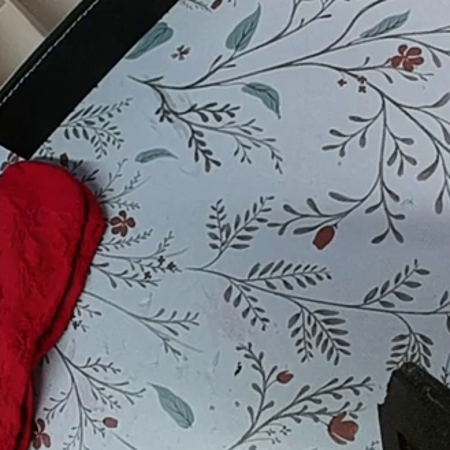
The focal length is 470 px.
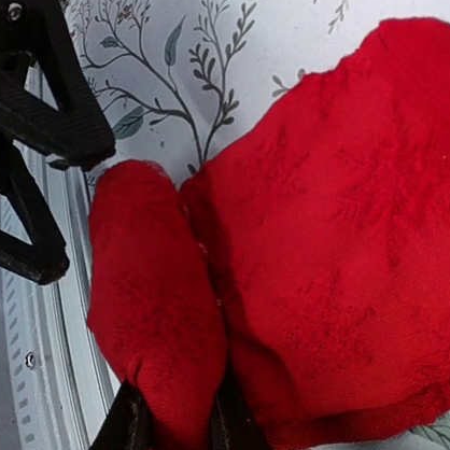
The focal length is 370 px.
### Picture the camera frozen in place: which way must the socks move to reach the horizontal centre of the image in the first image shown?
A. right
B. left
A.

